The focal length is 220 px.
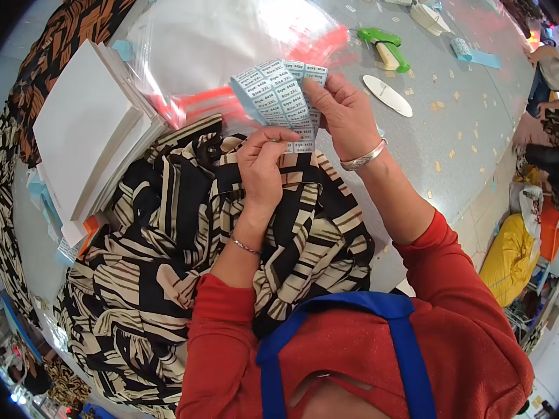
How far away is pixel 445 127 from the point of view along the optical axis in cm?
36.0

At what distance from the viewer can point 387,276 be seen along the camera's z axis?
0.42 m

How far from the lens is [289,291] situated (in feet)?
0.94

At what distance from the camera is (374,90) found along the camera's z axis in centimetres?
34.5

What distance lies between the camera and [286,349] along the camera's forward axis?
0.691 ft

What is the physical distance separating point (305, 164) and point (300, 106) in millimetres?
98

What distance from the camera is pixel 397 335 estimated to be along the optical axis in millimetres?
167

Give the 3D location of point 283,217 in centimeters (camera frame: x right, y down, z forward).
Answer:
(0.6, 1.1, 30.0)

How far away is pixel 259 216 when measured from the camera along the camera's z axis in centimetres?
27.9

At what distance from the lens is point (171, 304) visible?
27.9 cm

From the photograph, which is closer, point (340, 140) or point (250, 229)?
point (340, 140)

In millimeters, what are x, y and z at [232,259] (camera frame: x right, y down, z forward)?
(-66, 69, 289)

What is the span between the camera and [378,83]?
1.119 feet

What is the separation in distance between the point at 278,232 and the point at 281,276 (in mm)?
62

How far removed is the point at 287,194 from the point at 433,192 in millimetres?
341

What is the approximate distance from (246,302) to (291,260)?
0.09 metres

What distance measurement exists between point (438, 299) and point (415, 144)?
326 mm

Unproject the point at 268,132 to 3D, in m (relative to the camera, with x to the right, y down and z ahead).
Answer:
(-0.014, -0.094, 0.251)

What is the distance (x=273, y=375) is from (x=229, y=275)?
0.492 ft
